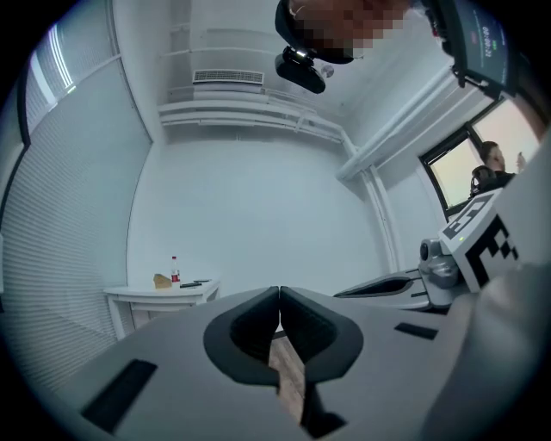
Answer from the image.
[request] Which is the closer of the two, the small bottle at (x=174, y=268) or the spot at pixel (x=258, y=226)? Answer in JSON.
[reply] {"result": "small bottle at (x=174, y=268)"}
[request] Depth reading at the spot at pixel (x=230, y=138) in metres? Answer in JSON.
[reply] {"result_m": 1.71}
[request] Where along the depth axis is the spot at pixel (x=238, y=147), counting from the camera in metres? Answer in JSON.
[reply] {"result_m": 1.69}
[request] The spot at pixel (x=338, y=108) from the small bottle at (x=174, y=268), distance in metres? Answer in JSON.
[reply] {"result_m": 3.39}
[request] Quick one: the spot at pixel (x=338, y=108) nearer the lens than the spot at pixel (x=173, y=134)? Answer in JSON.
[reply] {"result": false}
[request] Estimate the distance from the camera to the spot at pixel (x=281, y=330). Answer in metres. Answer in JSON.
[reply] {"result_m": 1.14}
[request] Give me the depth of the spot at pixel (x=371, y=252). Answer in metres. Answer in JSON.
[reply] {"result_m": 1.77}
[request] Find the real distance, not the image one, between the spot at pixel (x=281, y=330) and the spot at pixel (x=173, y=134). Answer in metres. Answer in JSON.
[reply] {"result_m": 2.99}
